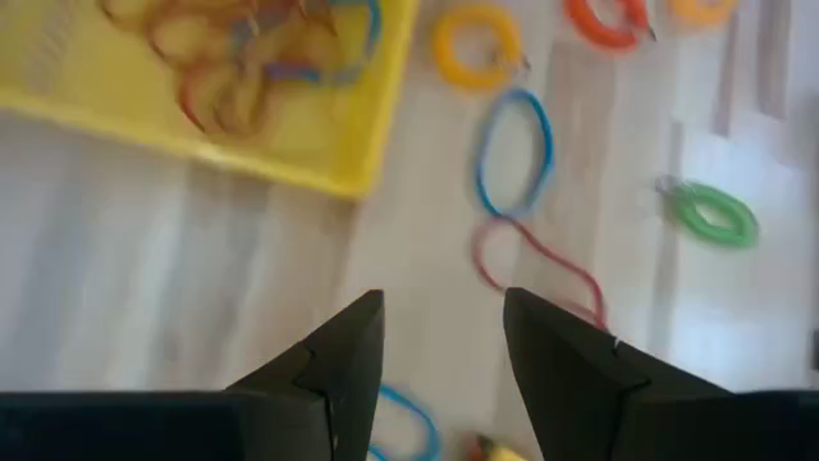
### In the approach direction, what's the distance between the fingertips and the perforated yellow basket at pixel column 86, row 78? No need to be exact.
About 99 millimetres, forward only.

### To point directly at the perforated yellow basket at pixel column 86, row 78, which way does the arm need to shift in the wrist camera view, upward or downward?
The answer is up.

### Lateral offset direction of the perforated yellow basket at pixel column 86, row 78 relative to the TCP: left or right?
That's left.

